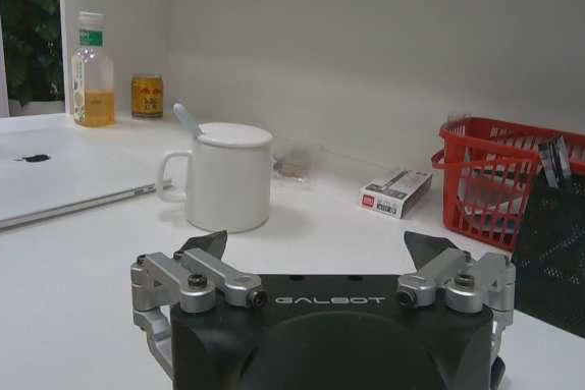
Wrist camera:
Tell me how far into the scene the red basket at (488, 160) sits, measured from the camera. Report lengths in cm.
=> 40.6 cm
